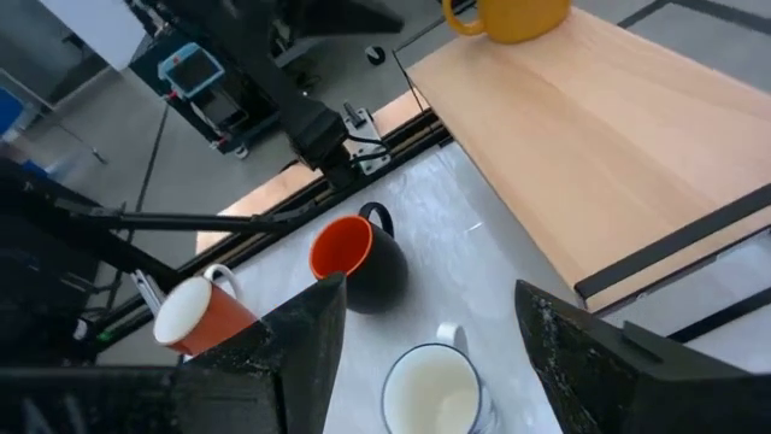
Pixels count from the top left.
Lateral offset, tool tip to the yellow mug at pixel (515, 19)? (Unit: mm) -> Right by 129mm.
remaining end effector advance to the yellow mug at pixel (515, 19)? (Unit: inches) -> 15.0in.
